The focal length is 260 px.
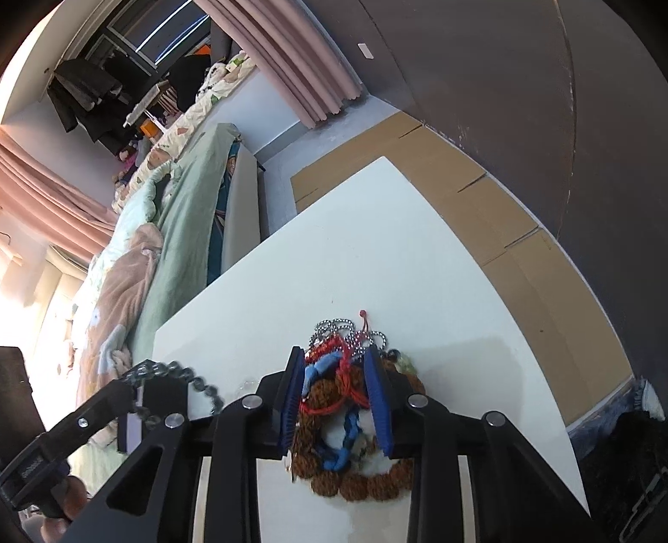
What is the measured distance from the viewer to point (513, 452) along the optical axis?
0.159 ft

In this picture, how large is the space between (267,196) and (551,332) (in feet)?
4.577

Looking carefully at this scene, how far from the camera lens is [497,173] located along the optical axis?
2.120 feet

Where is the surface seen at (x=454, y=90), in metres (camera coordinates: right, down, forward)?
(0.344, -0.528, 0.566)

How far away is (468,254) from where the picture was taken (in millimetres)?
158

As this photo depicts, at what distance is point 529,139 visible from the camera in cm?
40.4

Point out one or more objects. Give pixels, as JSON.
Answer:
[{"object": "silver ball chain", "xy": [333, 327]}, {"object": "brown bead bracelet", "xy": [355, 488]}, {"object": "blue cord", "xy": [338, 458]}]

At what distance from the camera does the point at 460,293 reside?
15.1 centimetres

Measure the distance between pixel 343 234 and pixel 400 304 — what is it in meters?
0.091

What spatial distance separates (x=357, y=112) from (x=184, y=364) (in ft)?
5.131

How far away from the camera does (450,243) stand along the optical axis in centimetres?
17.0

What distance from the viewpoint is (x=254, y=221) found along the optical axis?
1027mm

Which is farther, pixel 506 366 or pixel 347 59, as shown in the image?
pixel 347 59

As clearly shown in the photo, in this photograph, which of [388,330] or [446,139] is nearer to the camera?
[388,330]

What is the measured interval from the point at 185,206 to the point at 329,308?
0.690 metres

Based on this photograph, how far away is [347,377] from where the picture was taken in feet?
0.436

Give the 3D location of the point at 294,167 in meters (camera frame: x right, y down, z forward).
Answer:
(-0.217, -0.583, 1.383)

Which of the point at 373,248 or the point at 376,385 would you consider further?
the point at 373,248
